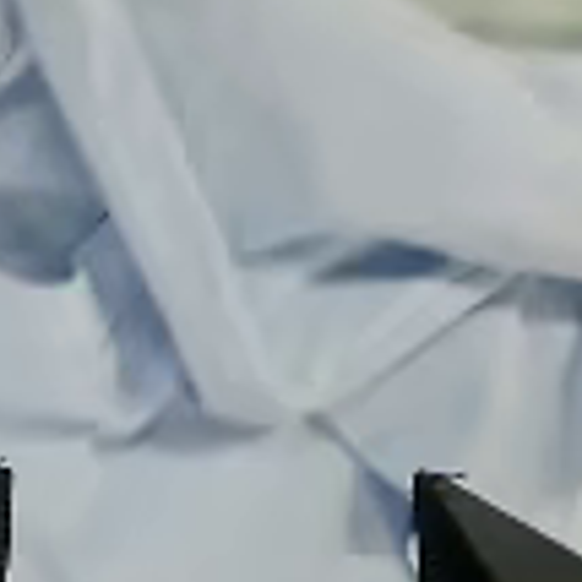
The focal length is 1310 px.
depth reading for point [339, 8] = 41.4 cm
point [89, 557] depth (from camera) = 37.8 cm
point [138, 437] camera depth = 38.4 cm
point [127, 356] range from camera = 37.7 cm
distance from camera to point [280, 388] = 41.7 cm
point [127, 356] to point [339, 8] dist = 13.0 cm
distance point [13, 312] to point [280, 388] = 10.1 cm
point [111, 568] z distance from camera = 38.4 cm
